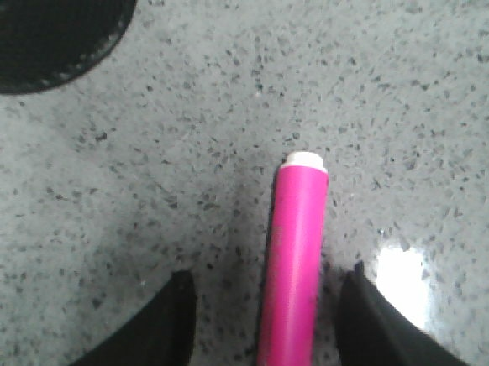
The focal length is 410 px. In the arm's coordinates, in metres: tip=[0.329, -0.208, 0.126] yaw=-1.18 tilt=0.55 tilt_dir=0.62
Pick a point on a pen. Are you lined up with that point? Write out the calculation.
Pen: pixel (294, 285)
Going straight down, the gripper lands at: (269, 301)
Offset right in the image ≈ 0.007 m
Offset up in the image ≈ 0.005 m
Image right, in the arm's axes = (cos(yaw), sin(yaw)) = (cos(-1.18), sin(-1.18)) = (0.381, -0.925)
Image up, in the arm's axes = (-sin(yaw), cos(yaw)) = (0.925, 0.381)
Move = offset right · image right + offset up · image up = 0.007 · (0.381, -0.925) + 0.005 · (0.925, 0.381) = (0.007, -0.005) m
Target = tip + move = (0.329, -0.208) + (0.007, -0.005) = (0.336, -0.213) m
Length of the move = √(0.007² + (-0.005)²) = 0.009 m
Lined up (within 0.02 m)? 0.009 < 0.02, so yes
